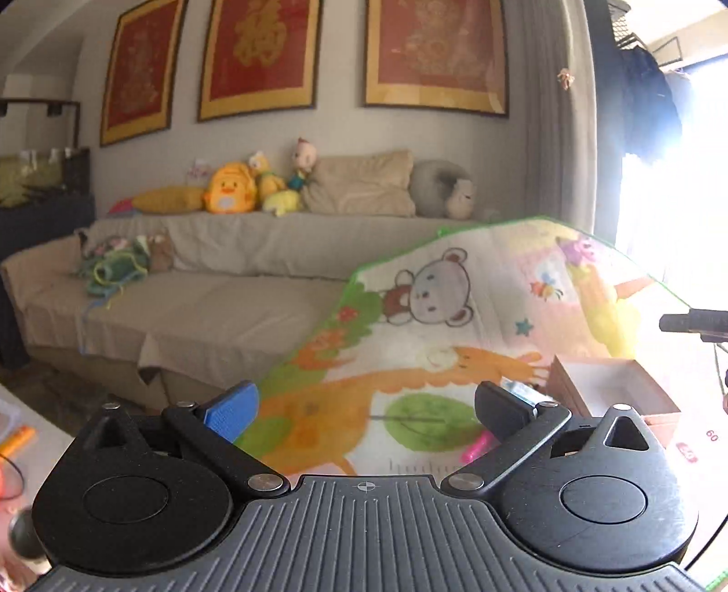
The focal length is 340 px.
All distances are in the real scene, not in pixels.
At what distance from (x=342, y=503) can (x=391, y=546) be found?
1.4cm

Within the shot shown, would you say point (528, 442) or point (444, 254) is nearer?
point (528, 442)

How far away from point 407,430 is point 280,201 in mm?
1215

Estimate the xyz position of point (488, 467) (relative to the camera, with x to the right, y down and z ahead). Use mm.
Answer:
(27, 37, 66)

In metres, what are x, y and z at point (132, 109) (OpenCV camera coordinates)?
(-1.486, -1.213, 1.521)

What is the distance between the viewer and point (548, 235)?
2.631 feet

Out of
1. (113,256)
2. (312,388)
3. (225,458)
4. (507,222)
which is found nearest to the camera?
(225,458)

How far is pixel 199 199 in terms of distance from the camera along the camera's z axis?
59.37 inches

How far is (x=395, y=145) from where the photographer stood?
4.755 feet

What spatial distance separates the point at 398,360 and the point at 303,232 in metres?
0.895

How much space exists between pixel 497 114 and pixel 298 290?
1.201 m

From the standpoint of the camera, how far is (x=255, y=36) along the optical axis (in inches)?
52.16

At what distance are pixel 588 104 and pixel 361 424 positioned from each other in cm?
117.0

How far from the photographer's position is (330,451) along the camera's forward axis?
424mm

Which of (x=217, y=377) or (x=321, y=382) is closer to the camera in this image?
(x=321, y=382)

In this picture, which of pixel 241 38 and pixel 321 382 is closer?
pixel 321 382

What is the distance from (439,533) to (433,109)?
164.5cm

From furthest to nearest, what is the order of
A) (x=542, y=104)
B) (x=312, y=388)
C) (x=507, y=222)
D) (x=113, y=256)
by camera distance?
(x=113, y=256) > (x=542, y=104) > (x=507, y=222) > (x=312, y=388)

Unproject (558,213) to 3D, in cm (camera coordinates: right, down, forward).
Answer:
(68.9, -31.3, 105.3)

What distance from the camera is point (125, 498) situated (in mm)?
46

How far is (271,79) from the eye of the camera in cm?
140.0

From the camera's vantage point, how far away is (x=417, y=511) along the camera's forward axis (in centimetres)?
5.3

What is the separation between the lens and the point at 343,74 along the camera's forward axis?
137.4 cm
